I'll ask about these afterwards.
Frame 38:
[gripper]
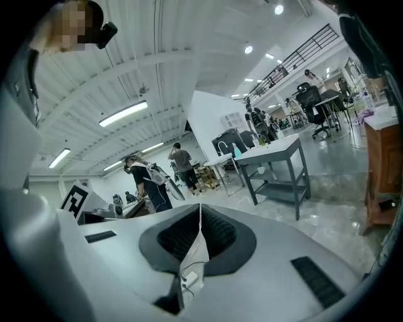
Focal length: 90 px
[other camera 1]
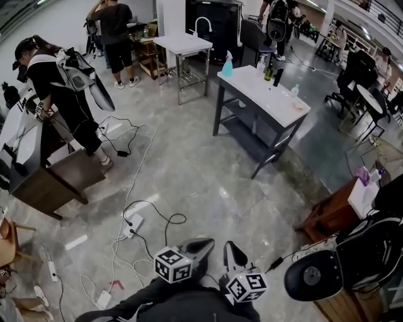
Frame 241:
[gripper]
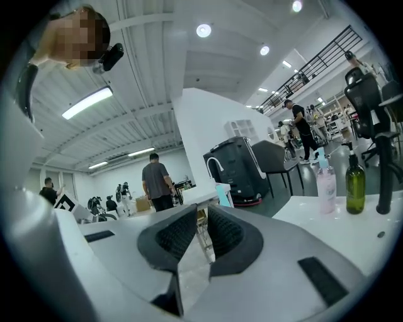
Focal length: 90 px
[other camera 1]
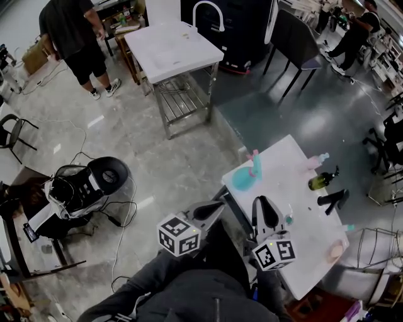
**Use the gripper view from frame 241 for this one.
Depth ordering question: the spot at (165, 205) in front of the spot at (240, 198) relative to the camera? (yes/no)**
No

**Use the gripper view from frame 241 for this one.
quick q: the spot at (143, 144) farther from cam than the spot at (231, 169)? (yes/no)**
Yes

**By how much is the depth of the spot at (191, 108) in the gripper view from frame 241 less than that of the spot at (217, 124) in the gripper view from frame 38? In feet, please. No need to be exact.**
3 ft

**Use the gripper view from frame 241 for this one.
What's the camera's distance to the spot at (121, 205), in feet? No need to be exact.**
11 ft

